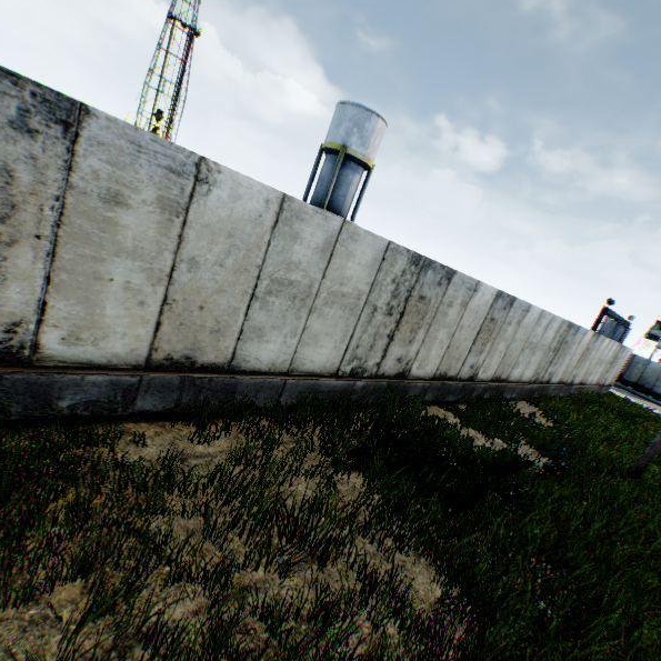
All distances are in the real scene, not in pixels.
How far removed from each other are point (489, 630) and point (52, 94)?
658 cm

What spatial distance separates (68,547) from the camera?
3.34 metres

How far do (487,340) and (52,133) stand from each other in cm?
1077

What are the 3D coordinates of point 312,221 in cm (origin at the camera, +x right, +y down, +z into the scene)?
(-28, -172, 554)

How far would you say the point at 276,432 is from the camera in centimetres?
629

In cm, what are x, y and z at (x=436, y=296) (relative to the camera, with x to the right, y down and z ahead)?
(248, -82, 831)

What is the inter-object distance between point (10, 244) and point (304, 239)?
352 centimetres

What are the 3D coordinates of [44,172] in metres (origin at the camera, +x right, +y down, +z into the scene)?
(-2.84, -1.58, 3.53)

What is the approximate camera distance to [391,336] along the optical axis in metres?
7.95

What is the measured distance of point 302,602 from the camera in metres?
3.66

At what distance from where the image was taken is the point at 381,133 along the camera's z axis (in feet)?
85.9

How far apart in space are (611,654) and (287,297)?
18.8ft

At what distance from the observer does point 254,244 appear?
16.9ft

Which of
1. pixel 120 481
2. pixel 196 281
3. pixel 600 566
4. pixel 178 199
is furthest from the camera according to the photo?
pixel 600 566

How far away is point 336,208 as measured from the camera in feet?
88.7

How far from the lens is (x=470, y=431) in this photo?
972 cm

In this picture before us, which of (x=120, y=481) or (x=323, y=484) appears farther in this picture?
(x=323, y=484)

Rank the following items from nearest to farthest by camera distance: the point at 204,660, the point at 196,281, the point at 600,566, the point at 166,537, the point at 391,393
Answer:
the point at 204,660 < the point at 166,537 < the point at 196,281 < the point at 600,566 < the point at 391,393

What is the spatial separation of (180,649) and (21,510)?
1923 mm

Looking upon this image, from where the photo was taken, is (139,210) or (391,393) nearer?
(139,210)

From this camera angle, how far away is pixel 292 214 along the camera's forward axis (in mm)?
5294

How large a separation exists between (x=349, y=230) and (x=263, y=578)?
496 cm

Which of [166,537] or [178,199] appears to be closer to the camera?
[166,537]
